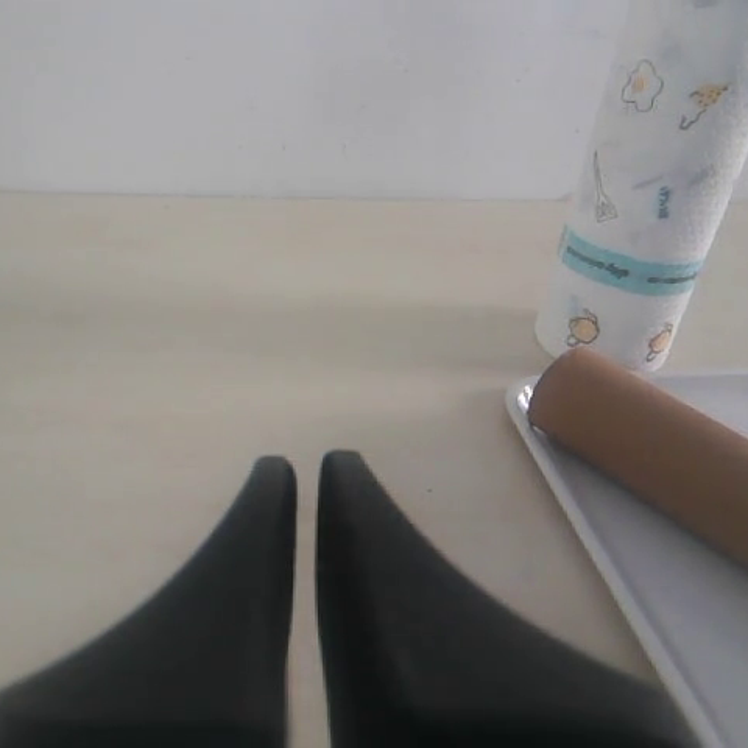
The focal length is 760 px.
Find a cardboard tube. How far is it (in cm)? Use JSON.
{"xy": [740, 497], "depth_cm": 32.9}
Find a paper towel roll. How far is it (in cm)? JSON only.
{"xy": [700, 63], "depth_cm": 37.9}
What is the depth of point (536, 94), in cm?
65.6
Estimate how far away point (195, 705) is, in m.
0.054
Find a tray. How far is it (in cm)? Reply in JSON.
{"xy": [723, 639], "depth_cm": 30.6}
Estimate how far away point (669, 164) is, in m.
0.407
